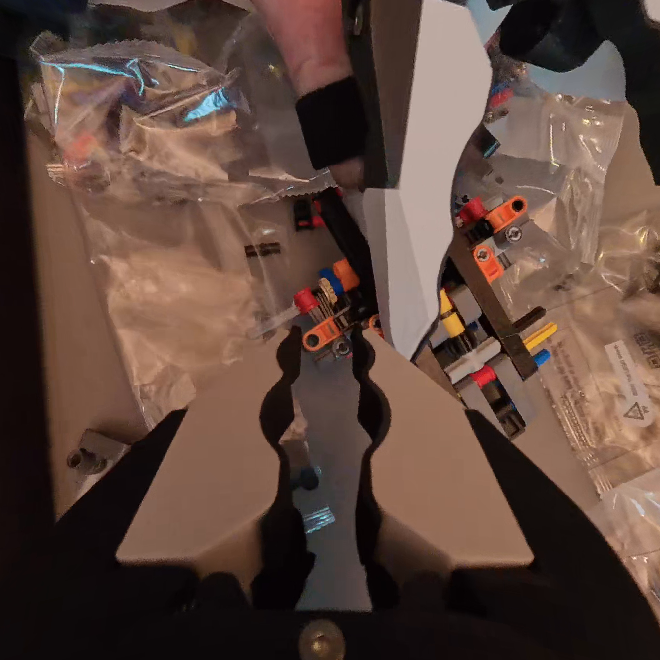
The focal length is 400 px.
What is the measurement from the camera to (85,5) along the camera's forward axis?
200 mm

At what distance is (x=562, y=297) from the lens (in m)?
0.19

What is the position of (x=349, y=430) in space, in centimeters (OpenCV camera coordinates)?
(0.9, 4.5, 16.8)

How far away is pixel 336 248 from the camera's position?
0.639 ft

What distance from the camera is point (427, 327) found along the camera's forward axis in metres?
0.13

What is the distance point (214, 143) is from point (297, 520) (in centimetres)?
17.7

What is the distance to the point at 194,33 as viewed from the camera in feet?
0.72

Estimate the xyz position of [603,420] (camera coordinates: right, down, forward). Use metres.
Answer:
(0.120, 0.041, 0.172)

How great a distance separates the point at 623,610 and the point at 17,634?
84 millimetres

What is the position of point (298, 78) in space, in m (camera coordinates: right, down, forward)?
(-0.010, -0.077, 0.133)

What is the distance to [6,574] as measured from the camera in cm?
13.0

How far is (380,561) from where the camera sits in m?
0.07

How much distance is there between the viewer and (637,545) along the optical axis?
15.4 centimetres

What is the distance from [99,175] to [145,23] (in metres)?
0.09

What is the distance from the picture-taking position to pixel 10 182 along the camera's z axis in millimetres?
185
